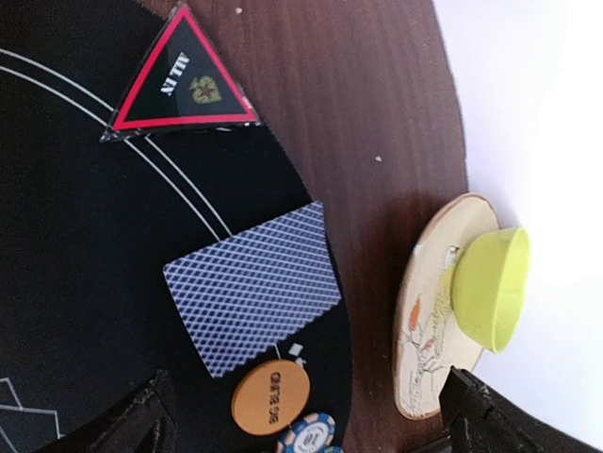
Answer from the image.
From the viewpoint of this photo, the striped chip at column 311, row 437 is 0.173 meters away.
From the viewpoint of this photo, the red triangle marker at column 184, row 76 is 0.111 meters away.
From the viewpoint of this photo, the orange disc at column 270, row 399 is 0.155 meters away.
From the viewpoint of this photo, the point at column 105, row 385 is 0.107 meters away.
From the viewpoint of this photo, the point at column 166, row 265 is 0.120 meters away.
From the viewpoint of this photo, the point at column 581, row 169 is 0.201 meters away.
